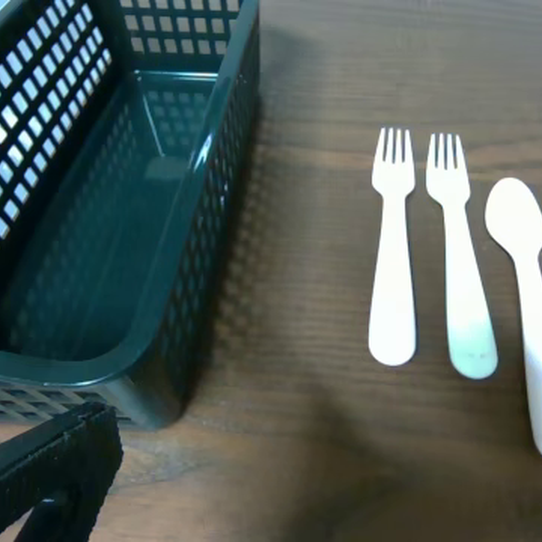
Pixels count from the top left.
(1) Tell me which way, left or right, the TCP should go for the basket seen at (x=92, y=211).
Solution: It's left for the basket seen at (x=92, y=211).
(2) What depth does the camera see the basket seen at (x=92, y=211) at? (in millimeters)
Solution: 279mm or so.
